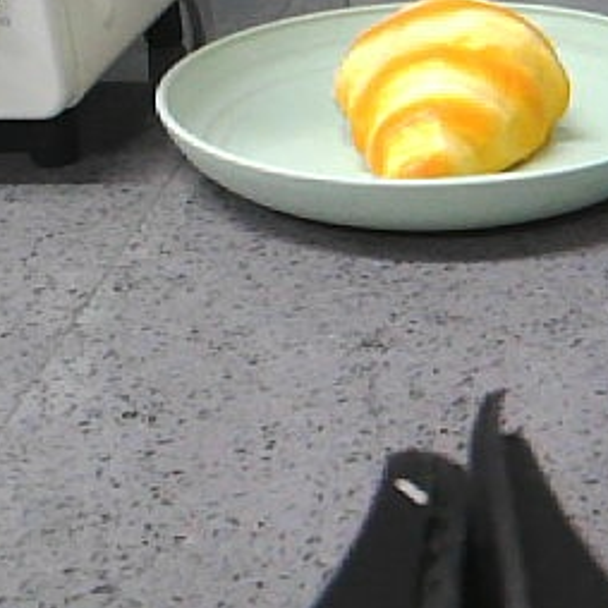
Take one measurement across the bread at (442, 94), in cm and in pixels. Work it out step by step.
True size ~ 7.6 cm
Edge pixels: (354, 138), (549, 41)
Size in the image = sqrt((549 - 354)**2 + (138 - 41)**2) = 218 px
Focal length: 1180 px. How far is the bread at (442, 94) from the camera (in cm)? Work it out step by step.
Distance from the camera = focal length * true size / size in the image = 1180 * 7.6 / 218 = 41.1 cm
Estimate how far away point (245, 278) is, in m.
0.35
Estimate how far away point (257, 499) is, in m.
0.26
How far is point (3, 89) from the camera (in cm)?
38.9
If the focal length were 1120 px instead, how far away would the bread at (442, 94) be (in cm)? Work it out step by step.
Distance from the camera = focal length * true size / size in the image = 1120 * 7.6 / 218 = 39.0 cm
